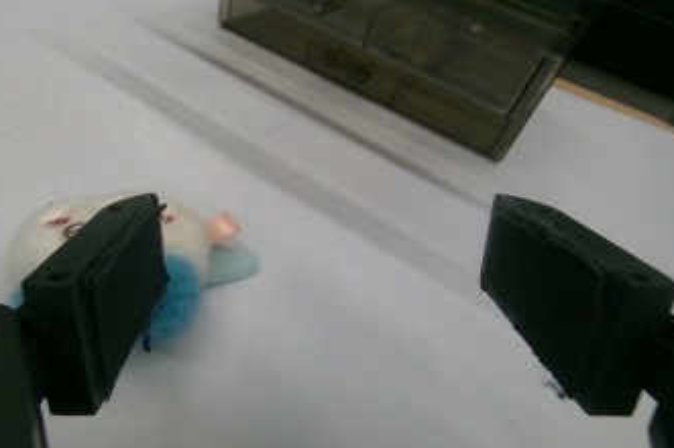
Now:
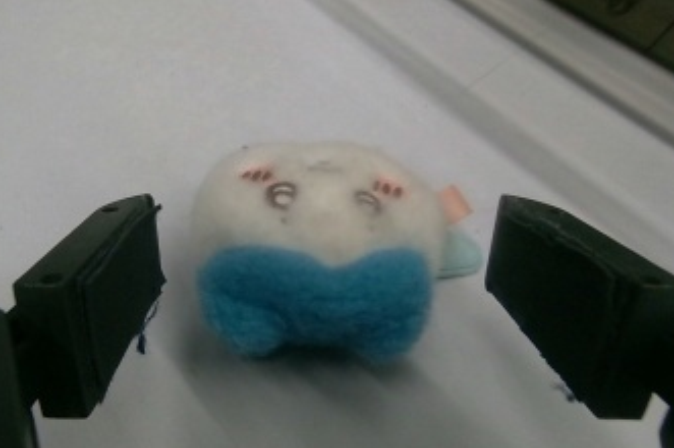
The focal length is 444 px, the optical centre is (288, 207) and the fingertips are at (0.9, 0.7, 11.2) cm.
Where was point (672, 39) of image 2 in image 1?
[406, 96]
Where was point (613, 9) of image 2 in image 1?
[358, 78]
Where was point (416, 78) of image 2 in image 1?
[213, 141]
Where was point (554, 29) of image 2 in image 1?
[324, 95]
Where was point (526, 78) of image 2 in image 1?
[301, 132]
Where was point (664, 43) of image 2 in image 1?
[400, 99]
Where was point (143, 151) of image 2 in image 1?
out of view
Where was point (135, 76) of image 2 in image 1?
out of view
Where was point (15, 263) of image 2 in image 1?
out of view
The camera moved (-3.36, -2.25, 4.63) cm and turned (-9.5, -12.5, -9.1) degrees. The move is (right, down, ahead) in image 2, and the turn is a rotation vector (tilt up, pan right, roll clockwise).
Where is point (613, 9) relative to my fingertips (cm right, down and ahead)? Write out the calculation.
Match in image 1: (358, 78)
Lens distortion: small
With the camera's turn undone = (358, 78) rotated by (9.5, 12.5, 9.1) degrees = (500, 4)
Shift in x = 500 - 613 = -113 px
Pixels from centre = 500 - 288 = 212 px
Depth = (focal length * move right - pixels from centre * move ahead) / shift = (444 * (-3.36) - 212 * 4.63) / (-113) = (-1491.84 - 981.56) / (-113) = -2473.4 / (-113) = 21.9 cm
Right of the camera ~ 16.2 cm
Down from the camera ~ -9.9 cm
From the fingertips = (right, down, depth) - fingertips = (16.2, -9.9, 21.9) - (0.9, 0.7, 11.2) = (15.3, -10.6, 10.7) cm
Would the fingertips close on that exact spot? no
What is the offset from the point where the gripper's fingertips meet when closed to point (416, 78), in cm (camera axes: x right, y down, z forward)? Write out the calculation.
Match in image 1: (213, 141)
Lens distortion: small
With the camera's turn undone = (213, 141) rotated by (9.5, 12.5, 9.1) degrees = (327, 61)
Shift in x = 327 - 416 = -89 px
Pixels from centre = 327 - 288 = 39 px
Depth = (focal length * move right - pixels from centre * move ahead) / shift = (444 * (-3.36) - 39 * 4.63) / (-89) = (-1491.84 - 180.57) / (-89) = -1672.41 / (-89) = 18.8 cm
Right of the camera = (x - centre x) * depth / focal length = (416 - 288) * 18.8 / 444 = 5.4 cm
Down from the camera = (y - centre y) * depth / focal length = (78 - 207) * 18.8 / 444 = -5.5 cm
From the fingertips = (right, down, depth) - fingertips = (5.4, -5.5, 18.8) - (0.9, 0.7, 11.2) = (4.5, -6.2, 7.6) cm
Would the fingertips close on that exact spot? no
